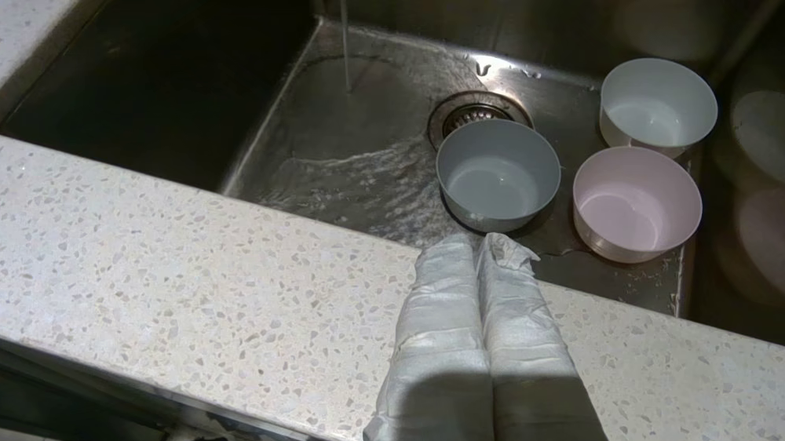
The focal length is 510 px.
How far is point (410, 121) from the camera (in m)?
0.58
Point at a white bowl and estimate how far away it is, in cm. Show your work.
Pixel: (656, 104)
Opposite edges: (599, 95), (716, 118)
Span in pixels = √((716 − 599)² + (118 − 95)²) = 119 px
Real span ≈ 12.4 cm
Depth = focal length × real span ÷ span in pixels = 510 × 12.4 ÷ 119 = 53.1 cm
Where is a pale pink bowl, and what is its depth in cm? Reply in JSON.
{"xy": [637, 203], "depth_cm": 53.2}
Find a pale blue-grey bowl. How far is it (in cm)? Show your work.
Pixel: (498, 175)
Opposite edges: (443, 196), (554, 151)
Span in pixels = √((554 − 443)² + (196 − 151)²) = 120 px
Real span ≈ 12.1 cm
Depth = focal length × real span ÷ span in pixels = 510 × 12.1 ÷ 120 = 51.4 cm
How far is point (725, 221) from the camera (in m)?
0.47
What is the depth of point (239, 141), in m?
0.53
